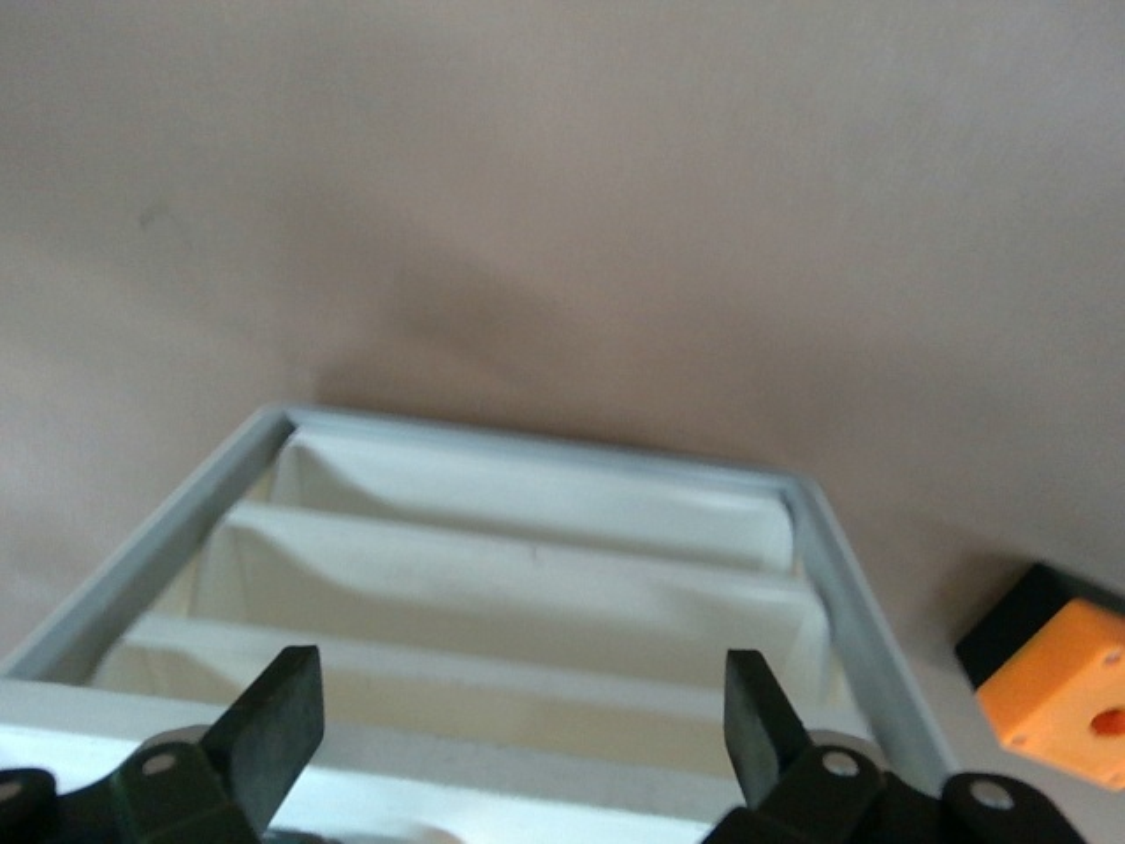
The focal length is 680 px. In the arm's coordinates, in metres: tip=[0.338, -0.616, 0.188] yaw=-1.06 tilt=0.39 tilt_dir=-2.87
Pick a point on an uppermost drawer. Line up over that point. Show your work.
Uppermost drawer: pixel (529, 797)
Spot straight below the gripper: (583, 374)
Error right in the image ≈ 0.003 m
Error up in the image ≈ -0.020 m
Image right, in the arm's axes = (cos(yaw), sin(yaw)) = (cos(-1.06), sin(-1.06)) = (0.489, -0.872)
Image up, in the arm's axes = (-sin(yaw), cos(yaw)) = (0.872, 0.489)
Move = error right · image right + error up · image up = 0.003 · (0.489, -0.872) + (-0.020) · (0.872, 0.489) = (-0.016, -0.012) m
Goal = tip + move = (0.338, -0.616) + (-0.016, -0.012) = (0.322, -0.628) m
Distance to move = √((-0.016)² + (-0.012)²) = 0.02000 m
Lined up already (within 0.02 m)? 0.02000 ≥ 0.02, so no
